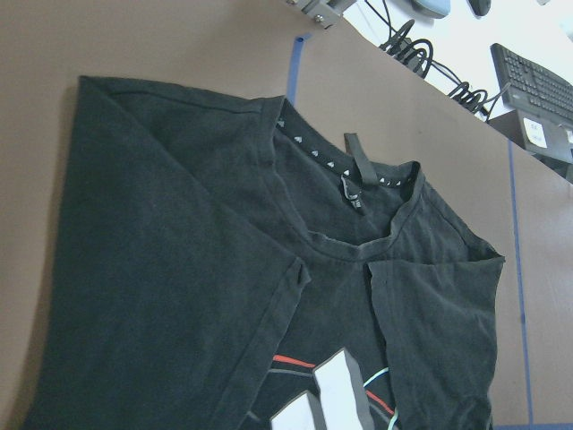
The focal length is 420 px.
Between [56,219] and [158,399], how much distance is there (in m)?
0.121

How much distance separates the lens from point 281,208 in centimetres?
33.1

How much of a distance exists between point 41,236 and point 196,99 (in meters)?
0.141

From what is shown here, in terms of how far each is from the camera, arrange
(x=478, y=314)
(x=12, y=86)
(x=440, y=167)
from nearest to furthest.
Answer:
(x=12, y=86), (x=478, y=314), (x=440, y=167)

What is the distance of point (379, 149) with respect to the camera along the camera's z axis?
435 mm

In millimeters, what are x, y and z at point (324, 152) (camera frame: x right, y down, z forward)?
(34, -59, 378)

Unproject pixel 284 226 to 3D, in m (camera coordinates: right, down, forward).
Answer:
(-0.002, 0.007, 0.330)

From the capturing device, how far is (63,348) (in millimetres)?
222

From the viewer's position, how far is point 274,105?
0.338m

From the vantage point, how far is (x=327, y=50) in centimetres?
41.6

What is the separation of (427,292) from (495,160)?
0.942 feet

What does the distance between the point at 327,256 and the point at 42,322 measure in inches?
8.23

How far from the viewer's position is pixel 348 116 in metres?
0.416

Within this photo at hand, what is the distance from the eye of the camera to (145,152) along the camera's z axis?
273 mm

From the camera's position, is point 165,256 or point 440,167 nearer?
point 165,256

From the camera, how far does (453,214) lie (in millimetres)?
482

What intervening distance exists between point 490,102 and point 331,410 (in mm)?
756

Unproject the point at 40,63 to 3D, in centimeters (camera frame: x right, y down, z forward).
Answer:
(-15.0, -9.4, 25.2)

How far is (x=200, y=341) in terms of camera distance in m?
0.270

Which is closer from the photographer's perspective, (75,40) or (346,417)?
(75,40)

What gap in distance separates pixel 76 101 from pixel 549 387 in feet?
2.085

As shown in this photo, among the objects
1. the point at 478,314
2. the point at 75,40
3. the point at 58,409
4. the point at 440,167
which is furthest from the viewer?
the point at 440,167

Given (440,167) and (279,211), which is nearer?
(279,211)
